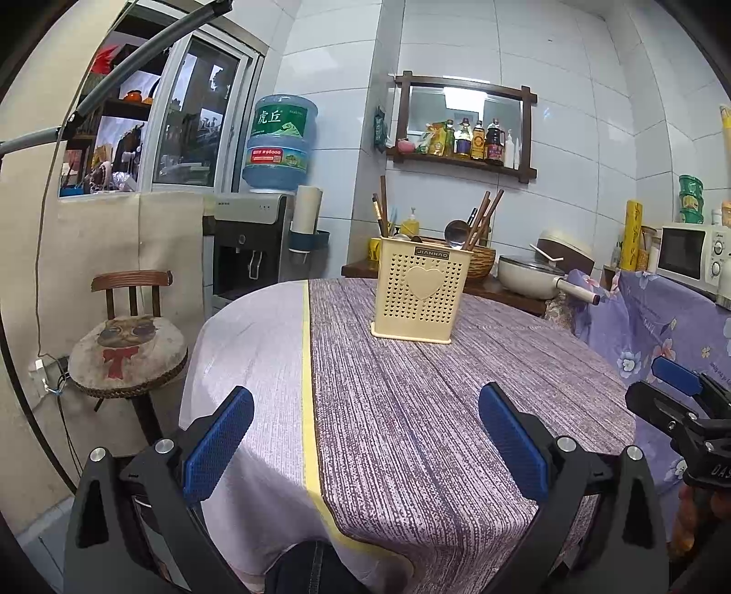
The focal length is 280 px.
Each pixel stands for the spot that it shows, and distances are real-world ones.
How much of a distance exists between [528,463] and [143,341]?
0.69 meters

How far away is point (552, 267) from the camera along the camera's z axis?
0.89 metres

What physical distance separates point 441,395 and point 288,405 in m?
0.17

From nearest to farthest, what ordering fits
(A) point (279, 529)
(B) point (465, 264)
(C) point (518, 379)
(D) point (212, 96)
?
(A) point (279, 529) → (C) point (518, 379) → (B) point (465, 264) → (D) point (212, 96)

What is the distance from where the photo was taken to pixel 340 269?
3.761 ft

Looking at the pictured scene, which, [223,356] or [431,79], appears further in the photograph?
[431,79]

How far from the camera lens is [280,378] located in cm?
29.2

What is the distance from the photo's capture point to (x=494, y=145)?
1.06 m

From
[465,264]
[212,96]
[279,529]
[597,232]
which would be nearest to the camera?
[279,529]

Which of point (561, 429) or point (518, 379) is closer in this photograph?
point (561, 429)

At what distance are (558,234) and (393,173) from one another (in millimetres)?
878

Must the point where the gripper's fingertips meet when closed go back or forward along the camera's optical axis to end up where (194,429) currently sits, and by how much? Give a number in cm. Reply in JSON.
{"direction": "back", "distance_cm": 5.8}

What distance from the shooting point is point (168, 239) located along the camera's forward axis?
0.78 meters

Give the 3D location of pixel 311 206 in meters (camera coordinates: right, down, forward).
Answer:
(-0.187, -0.341, 0.896)

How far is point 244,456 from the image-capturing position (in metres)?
0.19

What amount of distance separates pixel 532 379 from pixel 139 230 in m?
1.06

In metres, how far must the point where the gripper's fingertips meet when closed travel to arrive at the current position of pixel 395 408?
0.16

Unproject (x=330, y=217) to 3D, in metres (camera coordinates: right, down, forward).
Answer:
(-0.149, -0.365, 1.101)

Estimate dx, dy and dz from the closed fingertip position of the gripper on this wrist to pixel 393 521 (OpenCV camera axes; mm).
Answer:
(18, 106, 13)

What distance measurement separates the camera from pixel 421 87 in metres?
1.17

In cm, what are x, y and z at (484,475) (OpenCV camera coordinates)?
(9.6, 13.7, 18.4)

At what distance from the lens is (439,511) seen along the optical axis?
151mm

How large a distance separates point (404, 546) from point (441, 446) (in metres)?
0.10

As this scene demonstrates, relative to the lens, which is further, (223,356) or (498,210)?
(498,210)

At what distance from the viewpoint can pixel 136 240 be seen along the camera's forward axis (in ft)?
2.12

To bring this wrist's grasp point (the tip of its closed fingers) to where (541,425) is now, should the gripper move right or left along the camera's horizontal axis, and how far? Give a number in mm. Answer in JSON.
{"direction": "right", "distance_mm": 58}

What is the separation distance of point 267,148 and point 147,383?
847 millimetres
